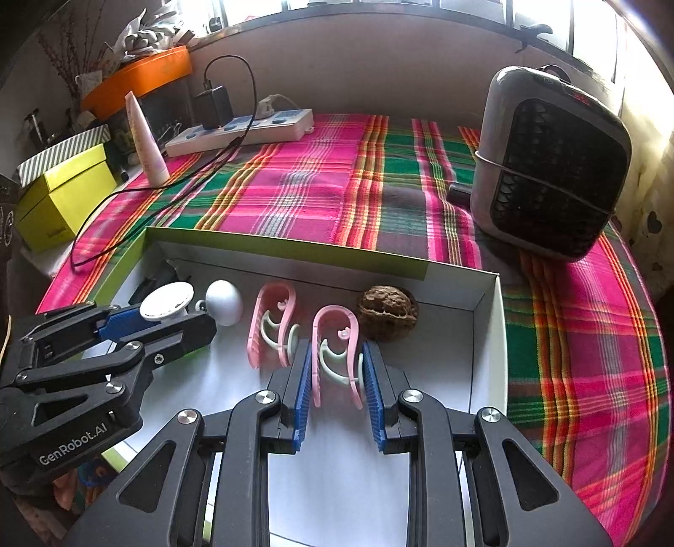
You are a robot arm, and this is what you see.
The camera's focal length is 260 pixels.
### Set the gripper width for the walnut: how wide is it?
3.0 cm.

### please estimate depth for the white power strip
28.7 cm.

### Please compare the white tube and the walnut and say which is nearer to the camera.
The walnut.

